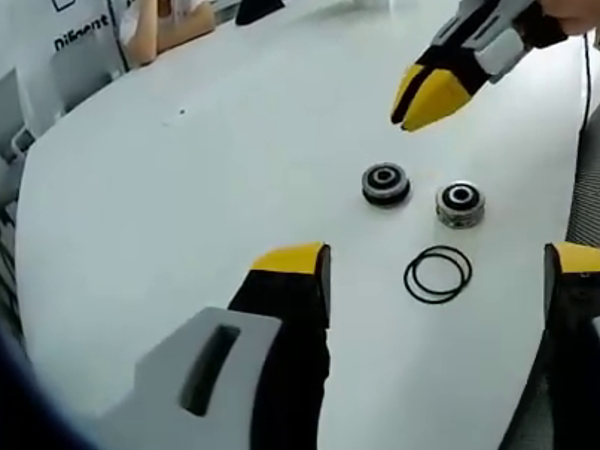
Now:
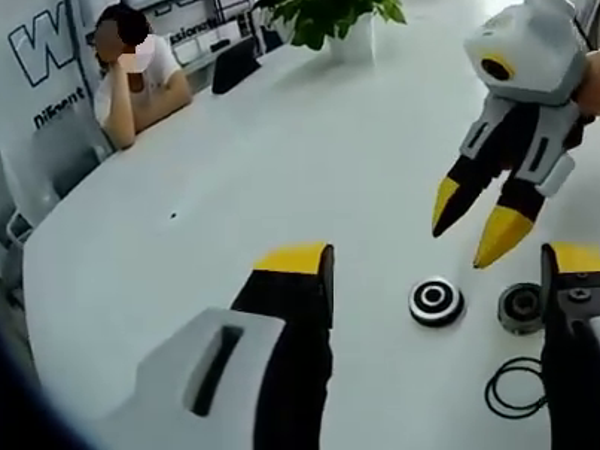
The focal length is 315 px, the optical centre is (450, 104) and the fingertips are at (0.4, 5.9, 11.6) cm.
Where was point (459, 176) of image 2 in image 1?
[425, 61]
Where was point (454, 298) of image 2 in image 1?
[402, 181]
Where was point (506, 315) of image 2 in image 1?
[444, 204]
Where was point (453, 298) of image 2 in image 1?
[401, 180]
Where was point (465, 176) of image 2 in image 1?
[430, 60]
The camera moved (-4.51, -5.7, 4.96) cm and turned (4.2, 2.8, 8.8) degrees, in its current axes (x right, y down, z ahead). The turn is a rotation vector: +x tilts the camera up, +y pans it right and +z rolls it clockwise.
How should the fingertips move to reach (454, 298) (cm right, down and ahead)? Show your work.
Same point in image 1: (402, 181)
Lens distortion: too large to triangulate
Depth by eye ≈ 21.4 cm
Right of the camera ≈ 0.4 cm
Down from the camera ≈ 15.2 cm
Offset = (right, down, depth) - fingertips = (0.4, 15.2, 21.4) - (0.4, 5.9, 11.6) = (0.0, 9.3, 9.8) cm
Would the fingertips close on that exact spot? no
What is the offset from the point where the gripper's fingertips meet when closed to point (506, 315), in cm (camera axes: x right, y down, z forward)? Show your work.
Same point in image 1: (444, 204)
Lens distortion: too large to triangulate
Depth by eye ≈ 19.5 cm
Right of the camera ≈ 4.2 cm
Down from the camera ≈ 15.7 cm
Offset = (right, down, depth) - fingertips = (4.2, 15.7, 19.5) - (0.4, 5.9, 11.6) = (3.8, 9.8, 7.9) cm
Would the fingertips close on that exact spot? no
